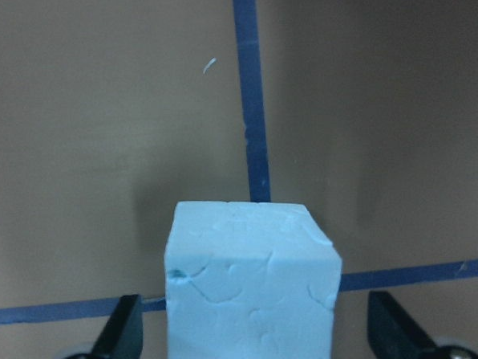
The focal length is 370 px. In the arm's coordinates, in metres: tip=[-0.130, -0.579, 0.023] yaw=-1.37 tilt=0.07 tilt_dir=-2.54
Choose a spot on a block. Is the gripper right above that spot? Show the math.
Block: pixel (251, 283)
Going straight down, the gripper lands at: (252, 301)
Gap right in the image ≈ -0.004 m
Gap up in the image ≈ 0.025 m
Image right, in the arm's axes = (cos(yaw), sin(yaw)) = (cos(-1.37), sin(-1.37)) = (0.199, -0.980)
Image up, in the arm's axes = (-sin(yaw), cos(yaw)) = (0.980, 0.199)
Move = gap right × image right + gap up × image up = -0.004 × (0.199, -0.980) + 0.025 × (0.980, 0.199) = (0.024, 0.009) m
Target = tip + move = (-0.130, -0.579) + (0.024, 0.009) = (-0.106, -0.570) m
Length of the move = √(0.024² + 0.009²) = 0.026 m
Lined up (within 0.02 m)? 0.026 ≥ 0.02, so no
